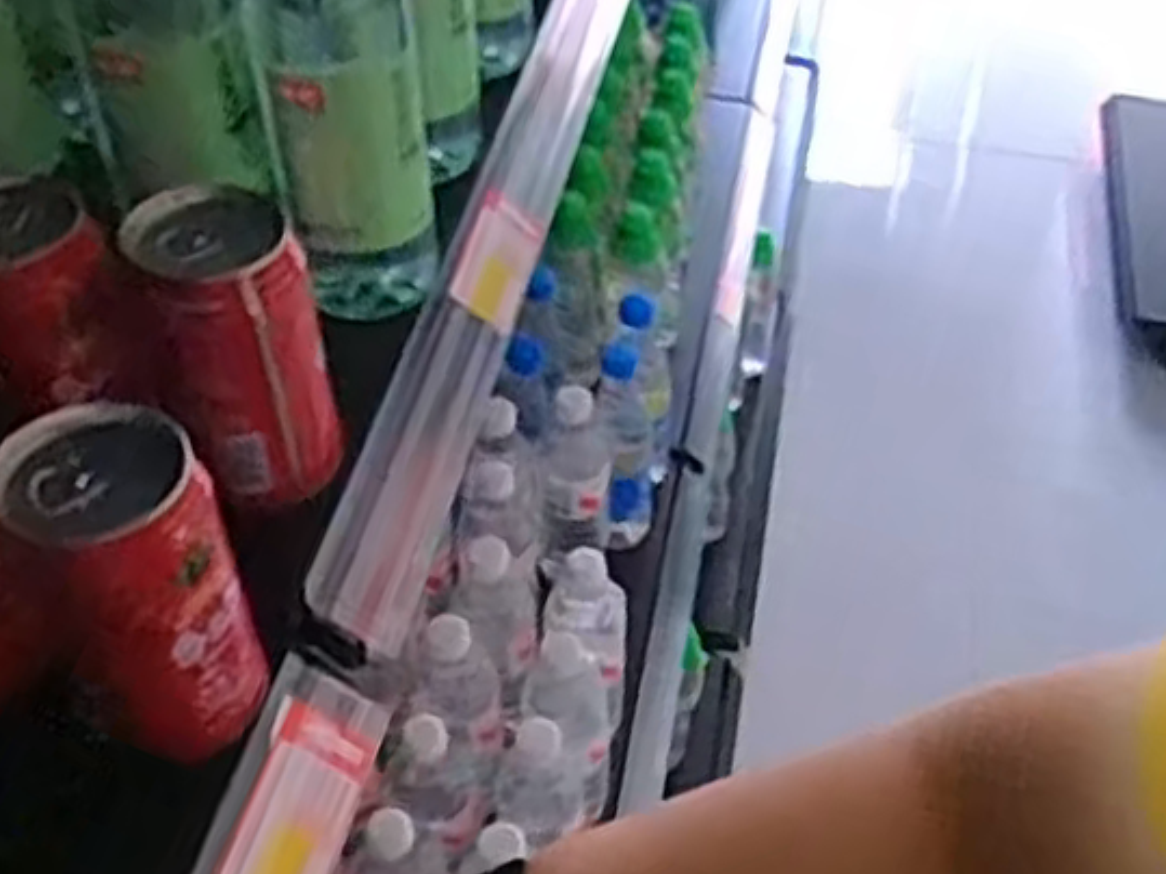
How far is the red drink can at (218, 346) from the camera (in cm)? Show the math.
Edges: (187, 184), (300, 502)
Actual span ≈ 13.2 cm
Span in the image = √((300 - 187)² + (502 - 184)²) = 337 px
Focal length ≈ 1380 px
Depth = focal length × actual span / span in the image = 1380 × 13.2 / 337 = 54.1 cm
